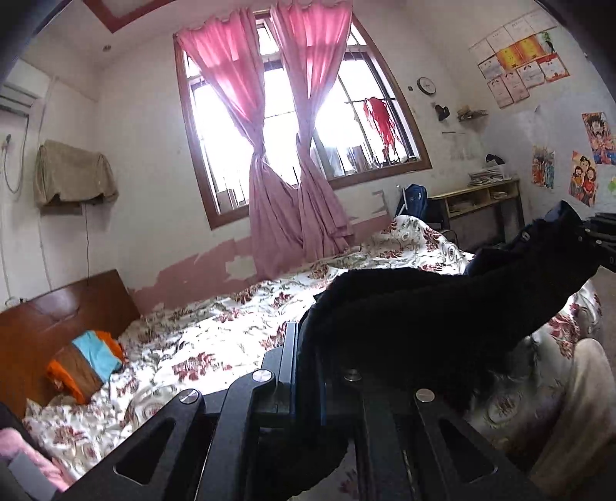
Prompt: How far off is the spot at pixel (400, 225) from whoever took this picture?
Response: 1.40 metres

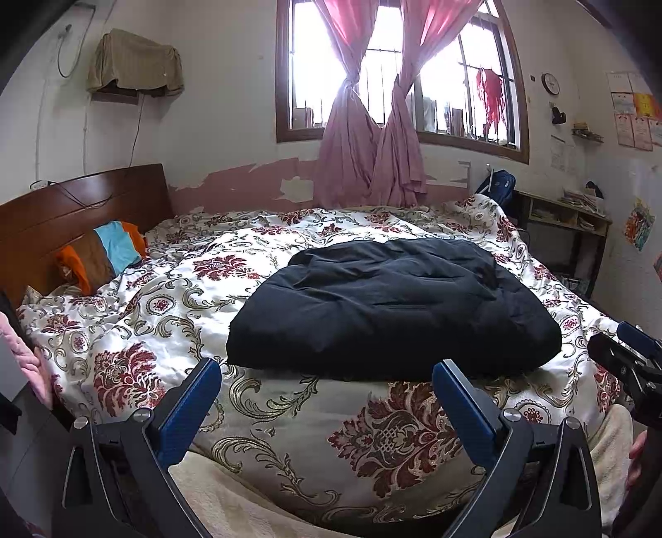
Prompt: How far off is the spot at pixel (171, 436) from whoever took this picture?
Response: 0.06 metres

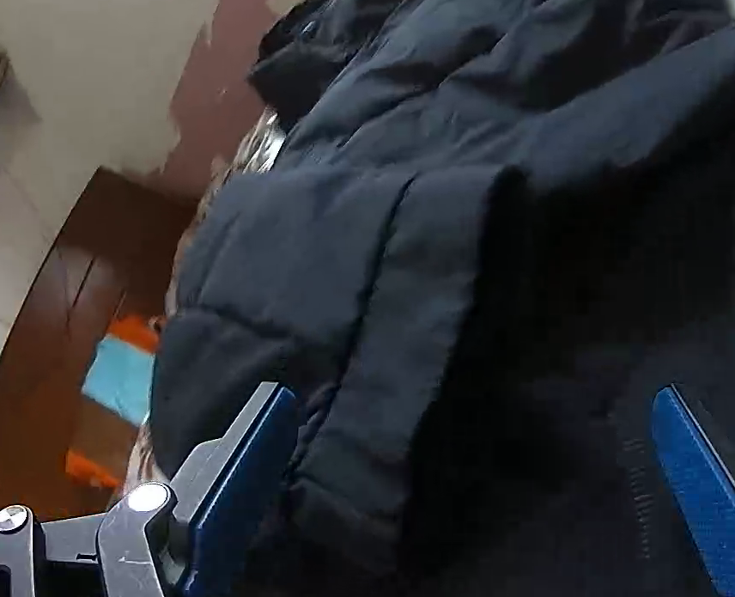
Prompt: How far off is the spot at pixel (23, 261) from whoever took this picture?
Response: 1.51 metres

